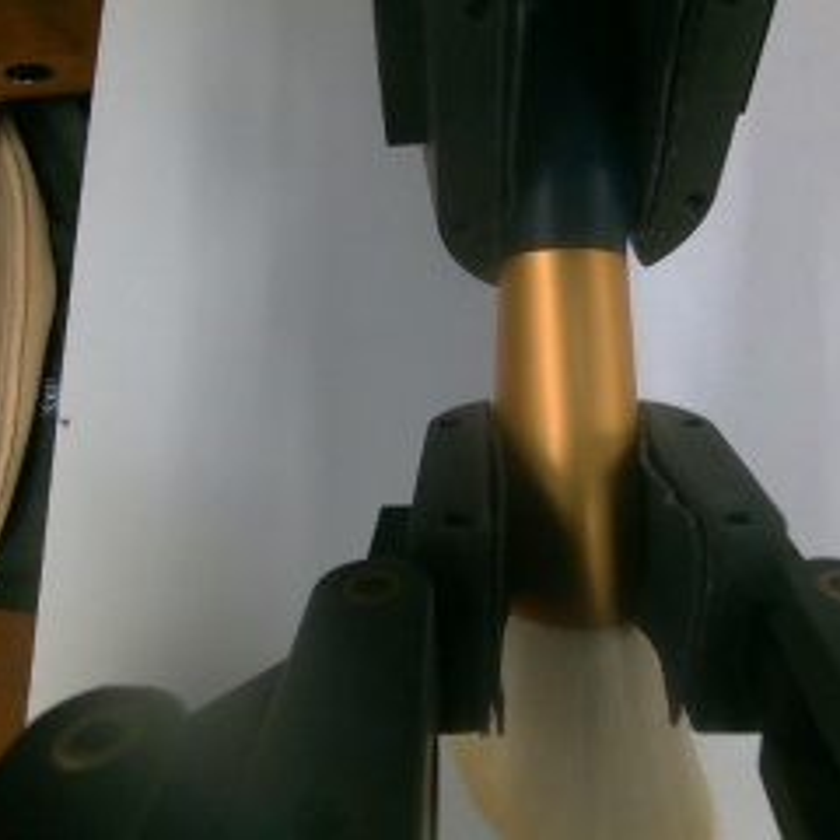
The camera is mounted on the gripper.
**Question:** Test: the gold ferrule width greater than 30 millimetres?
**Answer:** no

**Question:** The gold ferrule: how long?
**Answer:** 40 millimetres

